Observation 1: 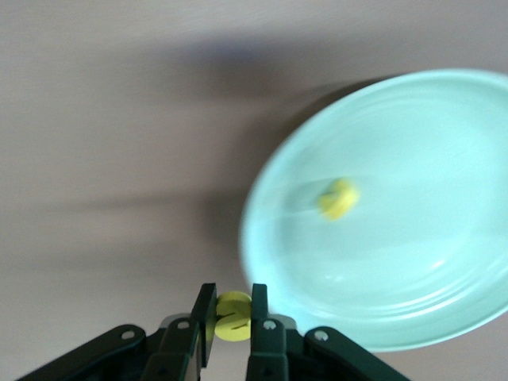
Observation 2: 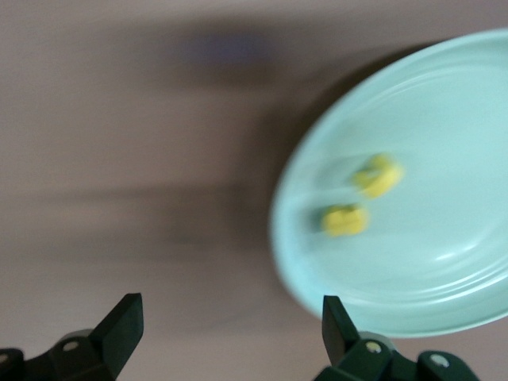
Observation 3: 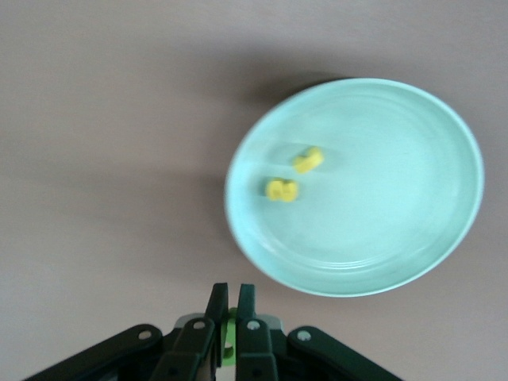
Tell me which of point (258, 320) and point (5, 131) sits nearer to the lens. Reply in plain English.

Point (258, 320), by the look of it.

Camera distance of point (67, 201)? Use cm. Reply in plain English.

Depth: 30.1 cm.

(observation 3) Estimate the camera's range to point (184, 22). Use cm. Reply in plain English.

22.0 cm from the camera.

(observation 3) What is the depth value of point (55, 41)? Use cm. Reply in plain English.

Depth: 23.3 cm.

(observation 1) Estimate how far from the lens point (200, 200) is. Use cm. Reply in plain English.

Depth: 20.3 cm.

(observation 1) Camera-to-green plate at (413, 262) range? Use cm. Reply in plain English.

I'd say 21.9 cm.

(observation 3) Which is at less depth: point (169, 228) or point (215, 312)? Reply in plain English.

The closer one is point (215, 312).

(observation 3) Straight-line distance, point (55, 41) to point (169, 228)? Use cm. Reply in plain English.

That's roughly 18.1 cm.

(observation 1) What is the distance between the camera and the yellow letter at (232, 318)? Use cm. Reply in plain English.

About 14.4 cm.

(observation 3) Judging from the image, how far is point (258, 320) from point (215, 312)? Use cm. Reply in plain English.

Best guess: 2.0 cm.

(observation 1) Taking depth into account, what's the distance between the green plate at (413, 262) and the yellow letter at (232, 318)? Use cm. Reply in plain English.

About 14.5 cm apart.

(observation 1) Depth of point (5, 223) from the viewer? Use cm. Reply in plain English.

Looks like 21.2 cm.

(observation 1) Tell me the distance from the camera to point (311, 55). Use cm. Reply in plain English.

Maybe 16.4 cm.

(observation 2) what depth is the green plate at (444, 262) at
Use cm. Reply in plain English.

Somewhere near 21.5 cm.

